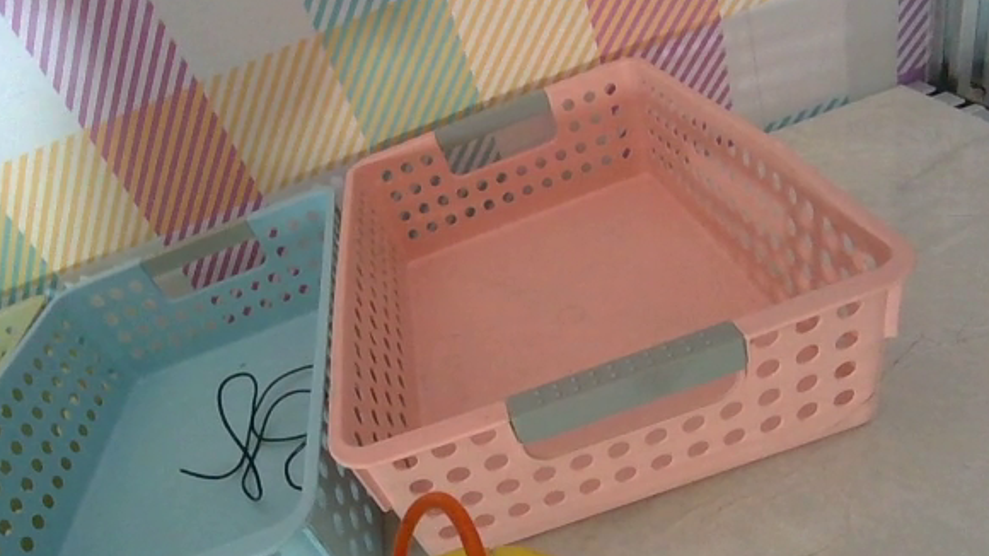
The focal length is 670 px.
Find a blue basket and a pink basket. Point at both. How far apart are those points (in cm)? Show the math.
Blue basket: pixel (98, 532), depth ≈ 37.1 cm
Pink basket: pixel (589, 321), depth ≈ 37.3 cm
Offset across the image ≈ 29.8 cm
Depth offset = 37.3 - 37.1 = 0.2 cm
Total distance = sqrt(offset across the image^2 + depth offset^2) = sqrt(29.8^2 + 0.2^2) = 29.8 cm
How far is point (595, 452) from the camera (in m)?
0.246
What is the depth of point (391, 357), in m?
0.350
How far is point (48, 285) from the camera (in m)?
0.514
